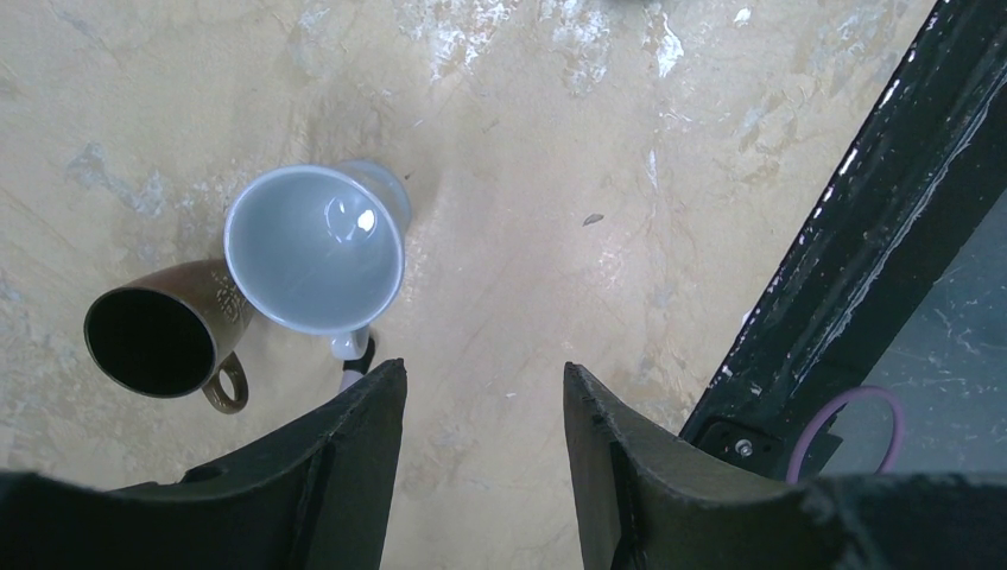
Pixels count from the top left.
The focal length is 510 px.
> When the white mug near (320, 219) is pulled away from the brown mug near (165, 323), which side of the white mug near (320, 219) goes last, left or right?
Left.
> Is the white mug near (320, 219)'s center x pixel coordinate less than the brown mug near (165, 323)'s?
No.
